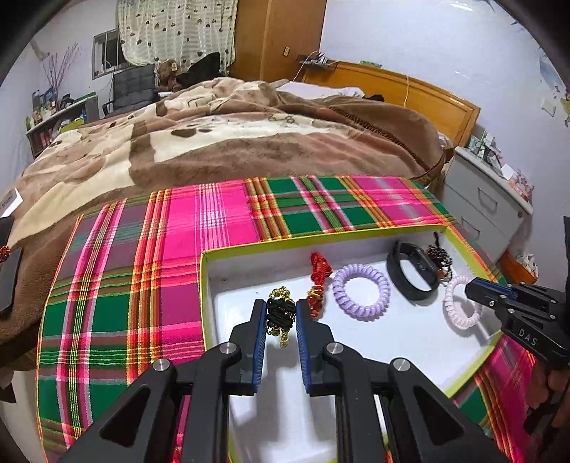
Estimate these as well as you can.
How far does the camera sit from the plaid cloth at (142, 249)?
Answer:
Approx. 18 cm.
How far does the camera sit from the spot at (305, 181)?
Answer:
Approx. 30 cm.
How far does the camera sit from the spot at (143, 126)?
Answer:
Approx. 58 cm.
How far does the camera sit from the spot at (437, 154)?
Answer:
Approx. 61 cm.
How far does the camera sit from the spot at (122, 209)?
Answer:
Approx. 22 cm.
